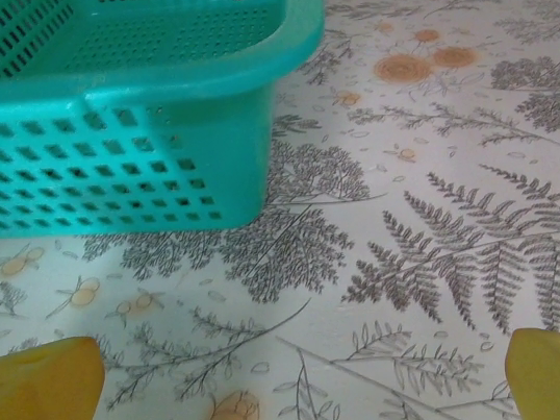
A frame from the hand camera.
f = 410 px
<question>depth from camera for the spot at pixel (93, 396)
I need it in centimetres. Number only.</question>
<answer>9.4</answer>
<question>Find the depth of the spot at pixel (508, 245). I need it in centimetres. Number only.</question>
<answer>18.0</answer>
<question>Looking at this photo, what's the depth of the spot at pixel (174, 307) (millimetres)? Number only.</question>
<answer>180</answer>
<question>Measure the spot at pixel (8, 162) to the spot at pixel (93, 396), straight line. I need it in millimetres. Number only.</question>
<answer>102</answer>
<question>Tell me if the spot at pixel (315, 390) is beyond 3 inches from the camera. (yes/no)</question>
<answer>yes</answer>
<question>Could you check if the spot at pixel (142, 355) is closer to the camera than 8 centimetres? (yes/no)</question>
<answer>no</answer>
